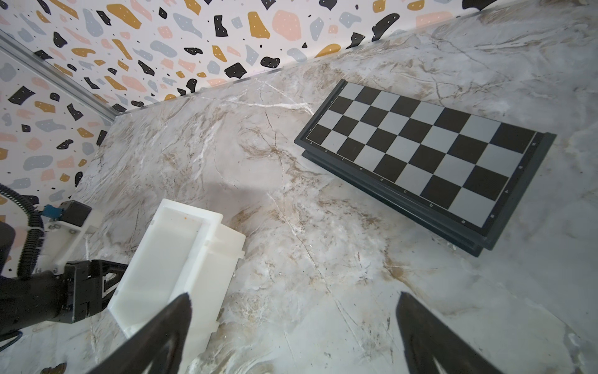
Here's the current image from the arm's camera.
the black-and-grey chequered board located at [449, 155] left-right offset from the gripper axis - Right by 166mm
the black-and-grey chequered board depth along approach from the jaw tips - 155mm
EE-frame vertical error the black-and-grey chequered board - Up by 14mm
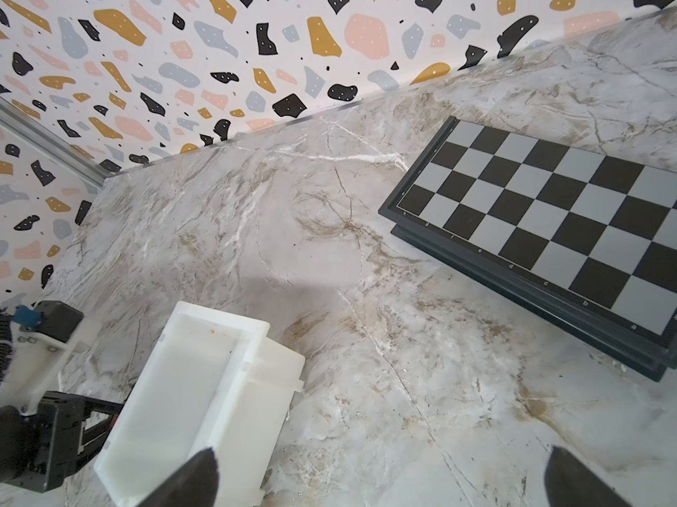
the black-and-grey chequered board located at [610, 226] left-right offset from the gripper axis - Right by 160mm
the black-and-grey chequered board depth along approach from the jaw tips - 167mm
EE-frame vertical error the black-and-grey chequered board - Up by 12mm
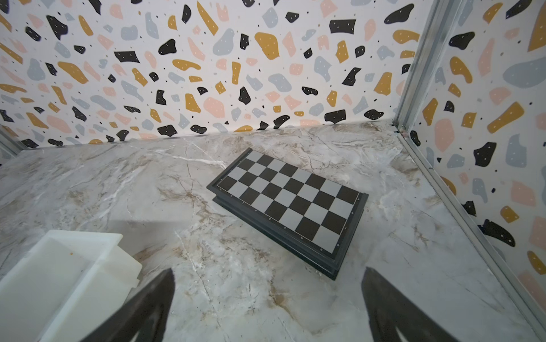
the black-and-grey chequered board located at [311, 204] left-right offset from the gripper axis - Right by 65mm
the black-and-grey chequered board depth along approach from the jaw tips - 183mm
